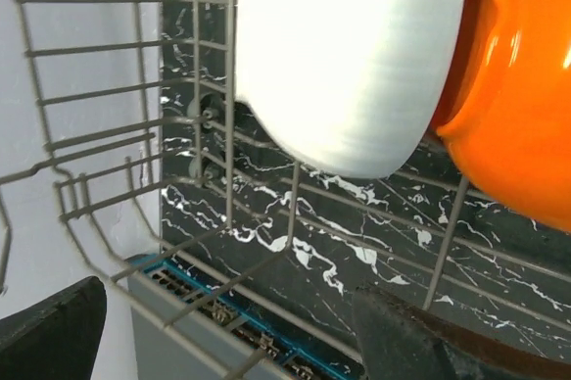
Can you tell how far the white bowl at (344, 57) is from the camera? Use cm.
14.2 cm
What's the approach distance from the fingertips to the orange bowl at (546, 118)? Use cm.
2.1 cm
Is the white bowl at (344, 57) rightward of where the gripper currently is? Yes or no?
yes
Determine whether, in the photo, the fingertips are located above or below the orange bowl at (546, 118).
below
